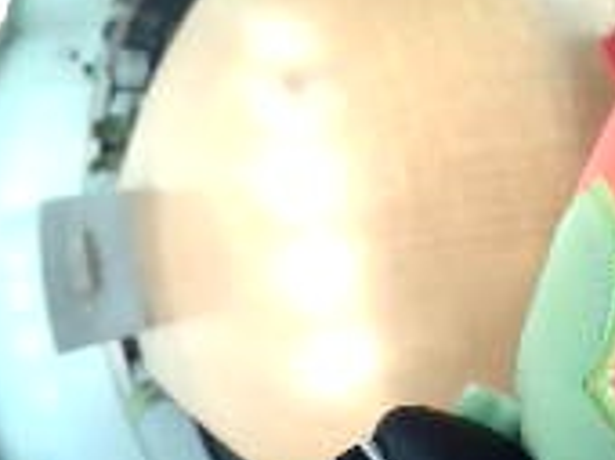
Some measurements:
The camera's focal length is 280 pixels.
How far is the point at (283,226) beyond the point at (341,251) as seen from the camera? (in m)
From the viewpoint, the point at (283,226) is farther than the point at (341,251) by approximately 0.028 m.
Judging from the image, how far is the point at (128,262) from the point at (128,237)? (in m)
Measured point to point, the point at (128,262) and the point at (128,237) are 0.040 m apart.
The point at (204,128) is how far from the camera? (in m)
The camera depth at the point at (204,128) is 0.227 m.
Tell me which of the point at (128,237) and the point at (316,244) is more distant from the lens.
Comparing the point at (128,237) with the point at (316,244), the object at greater depth is the point at (128,237).
